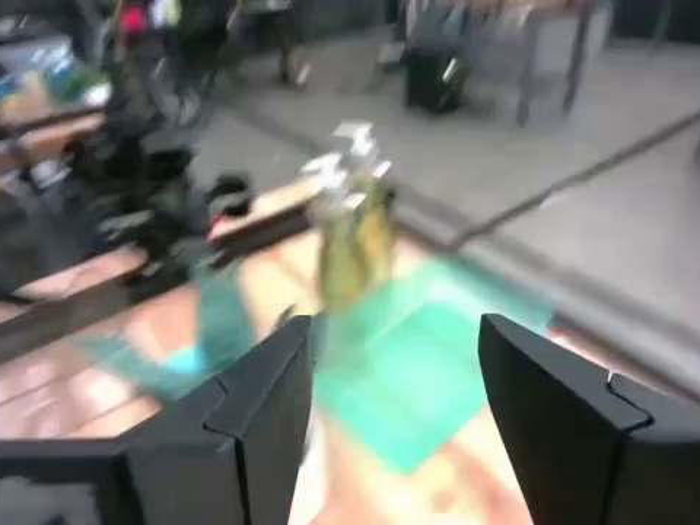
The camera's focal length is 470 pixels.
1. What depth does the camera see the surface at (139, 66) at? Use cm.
389.8 centimeters.
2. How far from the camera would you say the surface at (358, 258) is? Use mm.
595 millimeters.
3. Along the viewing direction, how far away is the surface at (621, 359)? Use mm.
554 millimeters.
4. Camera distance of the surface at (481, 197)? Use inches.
102.1 inches.
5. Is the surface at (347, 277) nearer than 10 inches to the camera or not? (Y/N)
N.
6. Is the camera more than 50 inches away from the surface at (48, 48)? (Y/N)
Y.
